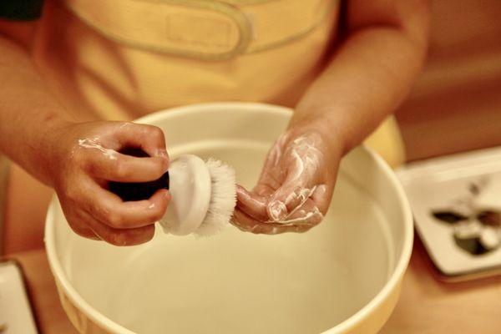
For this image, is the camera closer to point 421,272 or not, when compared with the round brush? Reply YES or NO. NO
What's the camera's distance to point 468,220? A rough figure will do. 82 cm
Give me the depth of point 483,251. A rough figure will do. 79 cm
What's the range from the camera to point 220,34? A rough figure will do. 76 cm
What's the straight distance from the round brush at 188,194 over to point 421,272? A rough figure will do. 25 cm
